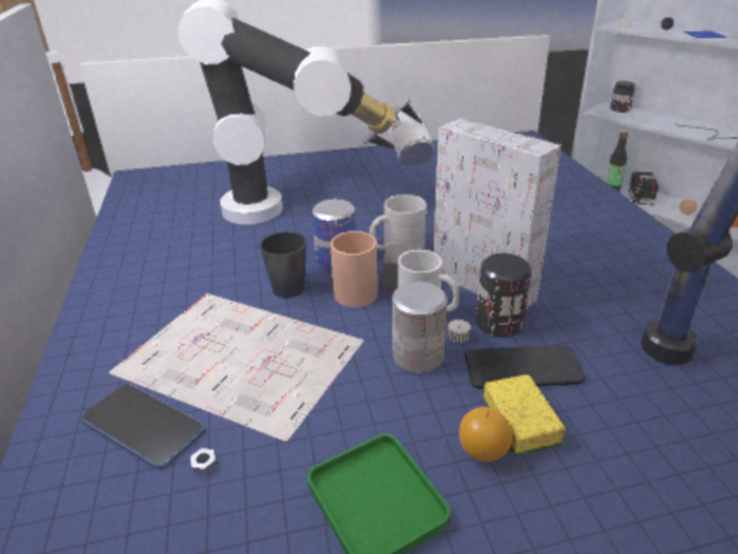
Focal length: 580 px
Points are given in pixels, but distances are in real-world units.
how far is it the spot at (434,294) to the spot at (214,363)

33.3 centimetres

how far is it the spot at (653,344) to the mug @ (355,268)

45.1 centimetres

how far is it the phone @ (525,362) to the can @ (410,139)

52.0 centimetres

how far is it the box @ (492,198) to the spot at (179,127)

89.3 centimetres

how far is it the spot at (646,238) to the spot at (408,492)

74.3 centimetres

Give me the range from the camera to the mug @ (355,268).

90.4 centimetres

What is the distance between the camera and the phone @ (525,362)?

81.2 centimetres

